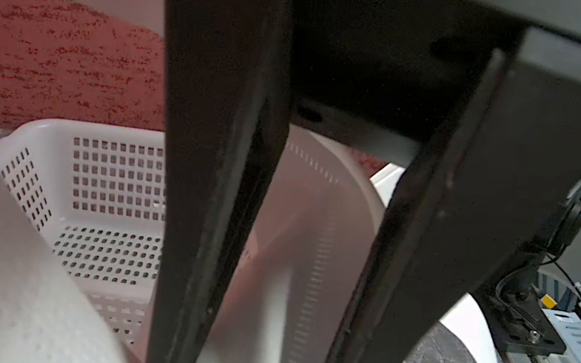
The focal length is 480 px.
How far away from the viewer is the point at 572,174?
7.6cm

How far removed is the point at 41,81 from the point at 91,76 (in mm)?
83

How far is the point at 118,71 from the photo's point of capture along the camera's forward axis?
2.524ft

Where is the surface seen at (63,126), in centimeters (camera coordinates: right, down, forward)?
(-24.8, -5.5, 50.7)

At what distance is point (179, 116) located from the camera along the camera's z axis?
82mm

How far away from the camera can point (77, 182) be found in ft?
1.708

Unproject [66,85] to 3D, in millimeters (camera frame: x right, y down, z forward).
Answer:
(-369, -144, 772)

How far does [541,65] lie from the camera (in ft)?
0.249

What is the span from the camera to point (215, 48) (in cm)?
8.1

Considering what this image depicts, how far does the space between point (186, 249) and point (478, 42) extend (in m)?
0.057

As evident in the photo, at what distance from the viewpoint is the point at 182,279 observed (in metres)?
0.083

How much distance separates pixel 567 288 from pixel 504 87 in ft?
2.048

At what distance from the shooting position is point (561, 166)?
0.251ft

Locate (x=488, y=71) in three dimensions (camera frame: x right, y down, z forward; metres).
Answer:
(0.028, -0.014, 0.078)

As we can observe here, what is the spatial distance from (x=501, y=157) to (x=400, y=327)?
29 millimetres

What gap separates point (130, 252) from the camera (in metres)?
0.501
